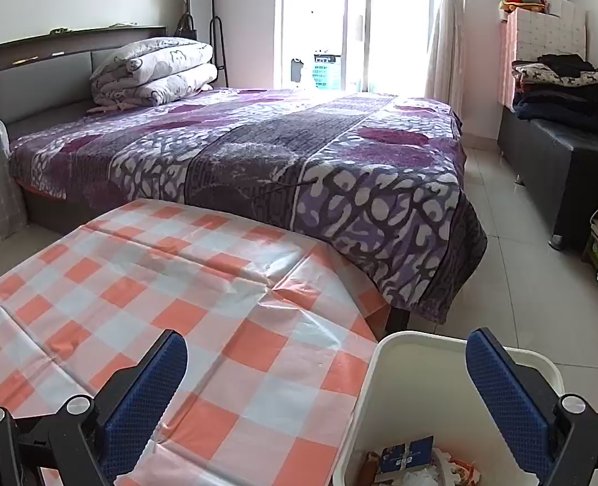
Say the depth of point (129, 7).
5.9 feet.
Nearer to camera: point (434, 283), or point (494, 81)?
Point (434, 283).
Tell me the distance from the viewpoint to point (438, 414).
1.3 feet.
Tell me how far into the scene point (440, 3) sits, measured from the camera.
5.9 feet.
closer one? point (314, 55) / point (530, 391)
Point (530, 391).
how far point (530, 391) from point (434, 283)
1.7 feet.
